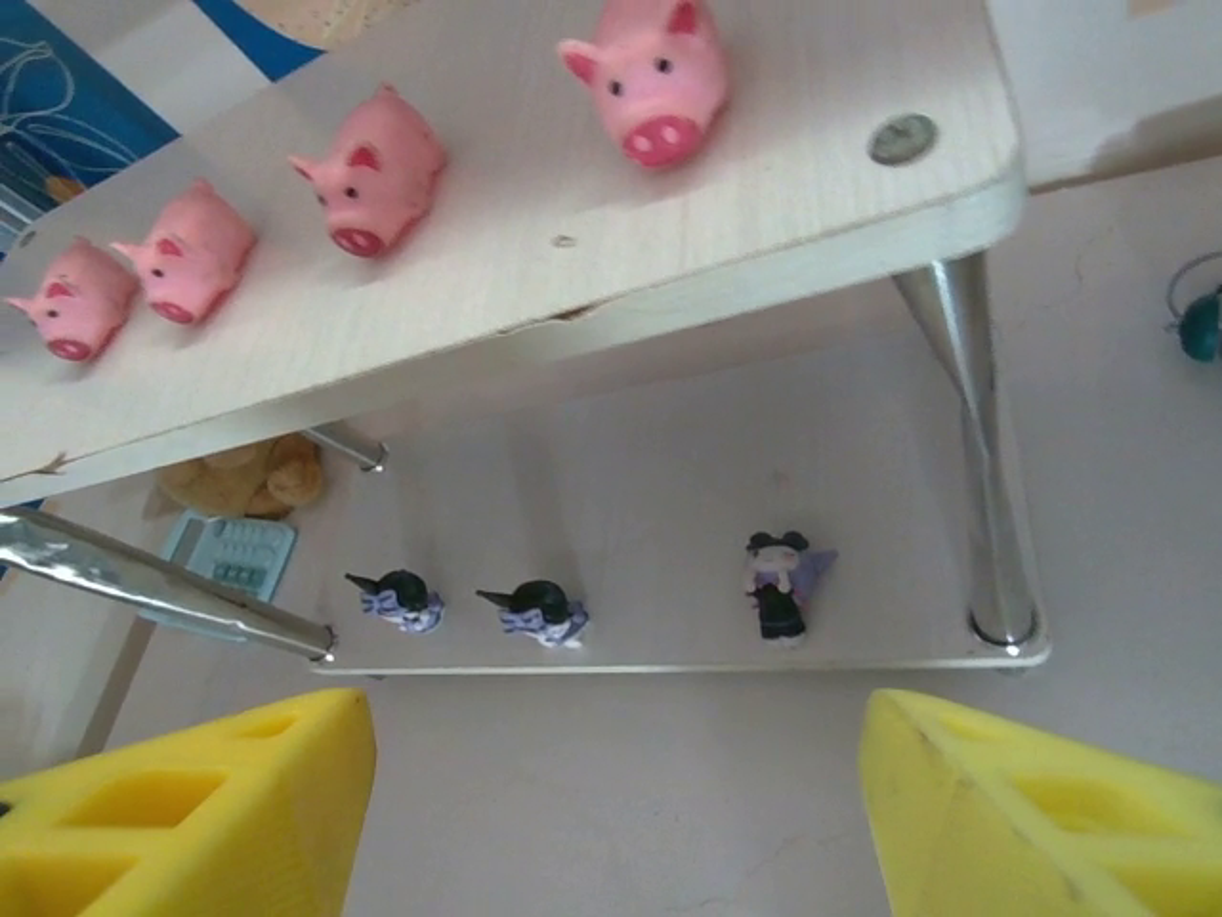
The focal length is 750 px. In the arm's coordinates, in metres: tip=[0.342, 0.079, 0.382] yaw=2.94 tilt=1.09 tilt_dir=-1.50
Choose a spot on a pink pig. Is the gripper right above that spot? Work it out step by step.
Pink pig: pixel (375, 182)
Spot straight below the gripper: (952, 871)
Gap right in the picture ≈ -0.076 m
Gap up in the picture ≈ 0.151 m
Picture right, in the arm's axes = (cos(yaw), sin(yaw)) = (cos(2.94), sin(2.94)) = (-0.980, 0.200)
Picture up, in the arm's axes = (-sin(yaw), cos(yaw)) = (-0.200, -0.980)
Move = gap right · picture right + gap up · picture up = -0.076 · (-0.980, 0.200) + 0.151 · (-0.200, -0.980) = (0.044, -0.163) m
Target = tip + move = (0.342, 0.079) + (0.044, -0.163) = (0.386, -0.084) m
Distance to move = √(0.044² + (-0.163)²) = 0.169 m
Lined up (within 0.02 m)? 0.169 ≥ 0.02, so no
